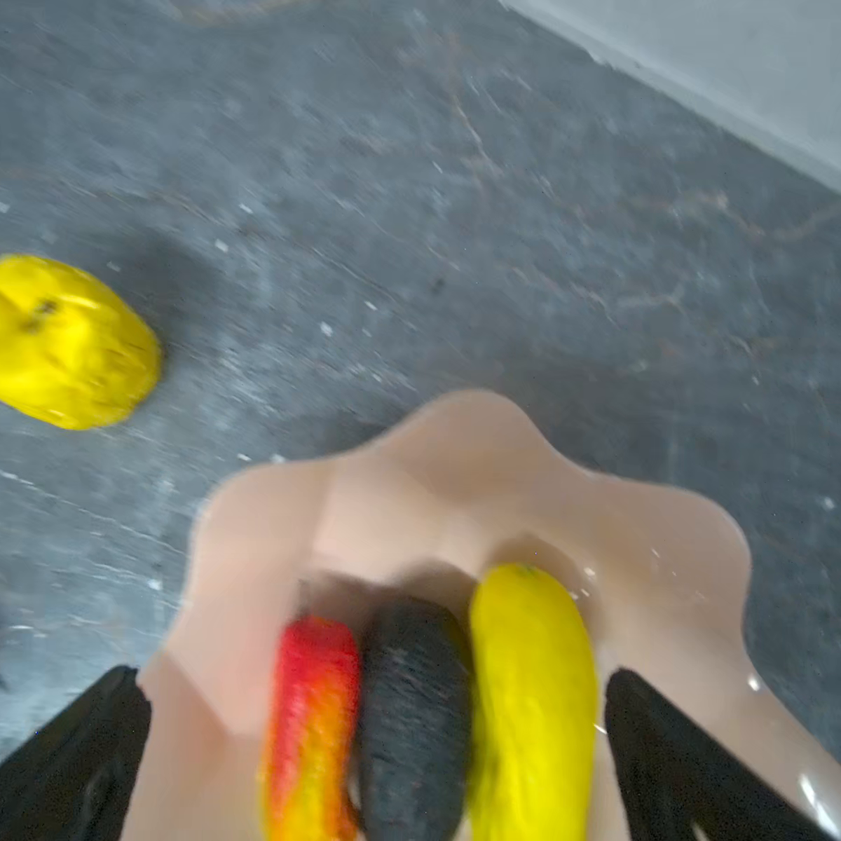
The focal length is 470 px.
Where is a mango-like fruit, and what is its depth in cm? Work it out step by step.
Position in the image: (317, 678)
Edges: (267, 728), (354, 730)
Apparent size = √((354 − 267)² + (730 − 728)²) = 87 px
True size ≈ 3.2 cm
Distance from the camera = focal length × true size / apparent size = 470 × 3.2 / 87 = 17.3 cm
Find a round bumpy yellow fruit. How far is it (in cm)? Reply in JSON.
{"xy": [55, 345], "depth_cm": 18.3}
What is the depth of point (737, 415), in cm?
25.1
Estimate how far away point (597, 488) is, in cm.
18.5
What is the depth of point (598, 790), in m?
0.195
